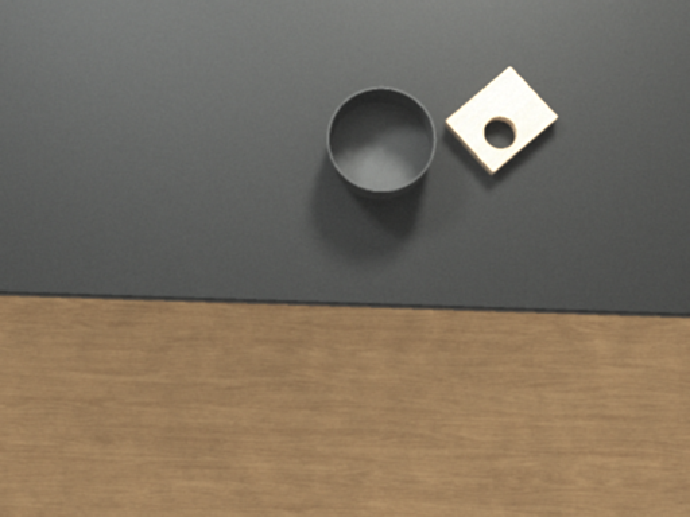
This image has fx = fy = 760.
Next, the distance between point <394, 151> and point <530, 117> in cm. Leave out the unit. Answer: 13
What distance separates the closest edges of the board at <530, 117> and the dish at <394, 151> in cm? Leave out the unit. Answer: 2
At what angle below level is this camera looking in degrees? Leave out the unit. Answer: 81
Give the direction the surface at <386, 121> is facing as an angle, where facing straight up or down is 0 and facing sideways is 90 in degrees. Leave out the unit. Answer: 0
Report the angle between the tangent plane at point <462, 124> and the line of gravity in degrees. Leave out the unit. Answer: 89
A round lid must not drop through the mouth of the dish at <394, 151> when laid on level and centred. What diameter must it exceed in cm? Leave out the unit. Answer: 9
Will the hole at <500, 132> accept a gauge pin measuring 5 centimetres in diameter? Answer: no
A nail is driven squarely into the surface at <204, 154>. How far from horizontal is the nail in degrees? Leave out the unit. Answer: 90
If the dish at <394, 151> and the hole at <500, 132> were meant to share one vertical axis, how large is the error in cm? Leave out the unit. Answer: 11
